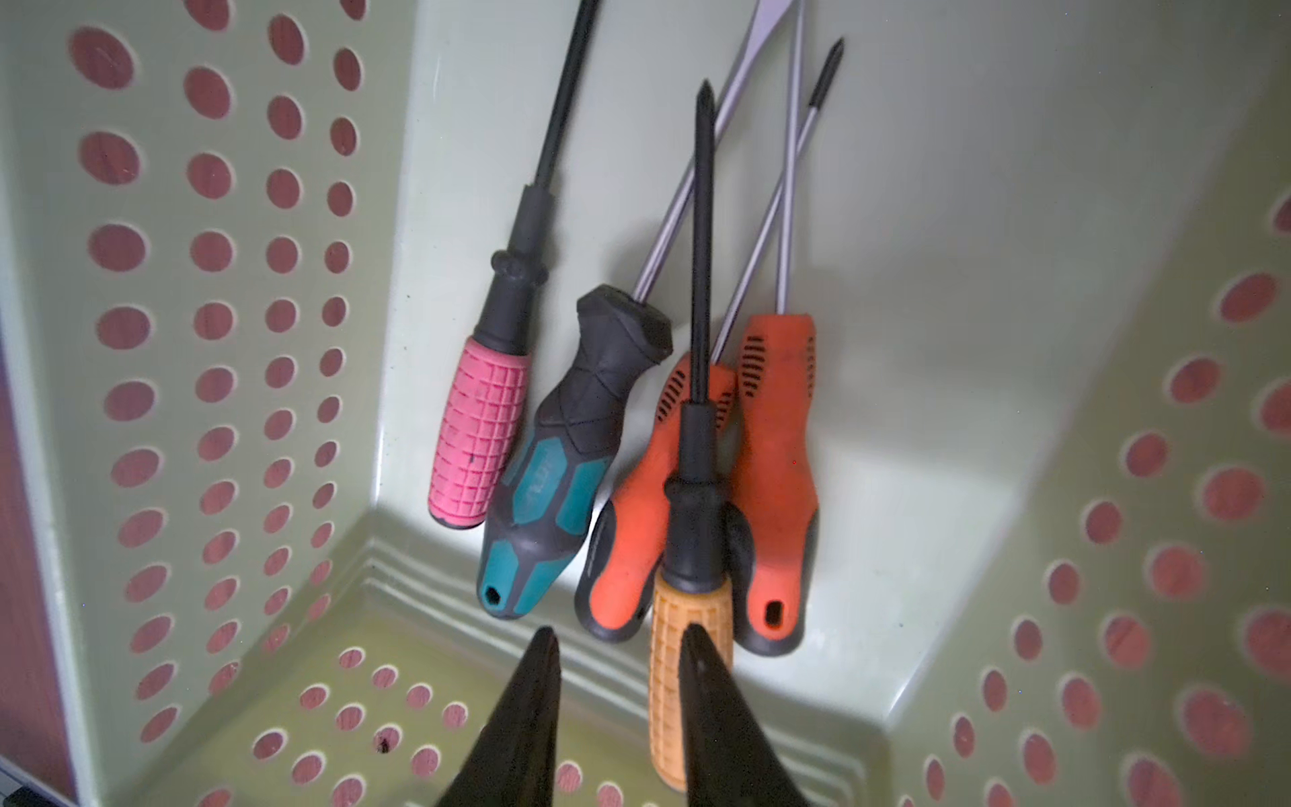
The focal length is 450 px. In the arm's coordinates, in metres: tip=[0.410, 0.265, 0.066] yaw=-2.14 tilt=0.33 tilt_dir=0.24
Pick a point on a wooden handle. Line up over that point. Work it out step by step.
Wooden handle: pixel (666, 690)
Going straight down, the gripper lands at: (647, 603)
Error right in the image ≈ 0.006 m
Error up in the image ≈ -0.019 m
Image right, in the arm's axes = (cos(yaw), sin(yaw)) = (cos(-2.14), sin(-2.14)) = (-0.539, -0.842)
Image up, in the arm's axes = (-sin(yaw), cos(yaw)) = (0.842, -0.539)
Move = error right * image right + error up * image up = 0.006 * (-0.539, -0.842) + (-0.019) * (0.842, -0.539) = (-0.019, 0.005) m
Goal = tip + move = (0.410, 0.265) + (-0.019, 0.005) = (0.391, 0.270) m
Length of the move = sqrt((-0.019)^2 + 0.005^2) = 0.01965 m
Lined up to begin with (within 0.02 m)? 0.01965 < 0.02, so yes
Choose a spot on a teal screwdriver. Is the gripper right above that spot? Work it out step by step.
Teal screwdriver: pixel (540, 506)
Going straight down, the gripper lands at: (647, 603)
Error right in the image ≈ -0.032 m
Error up in the image ≈ 0.015 m
Image right, in the arm's axes = (cos(yaw), sin(yaw)) = (cos(-2.14), sin(-2.14)) = (-0.539, -0.842)
Image up, in the arm's axes = (-sin(yaw), cos(yaw)) = (0.842, -0.539)
Move = error right * image right + error up * image up = -0.032 * (-0.539, -0.842) + 0.015 * (0.842, -0.539) = (0.030, 0.019) m
Goal = tip + move = (0.410, 0.265) + (0.030, 0.019) = (0.440, 0.284) m
Length of the move = sqrt(0.030^2 + 0.019^2) = 0.036 m
Lined up (within 0.02 m)? 0.036 >= 0.02, so no
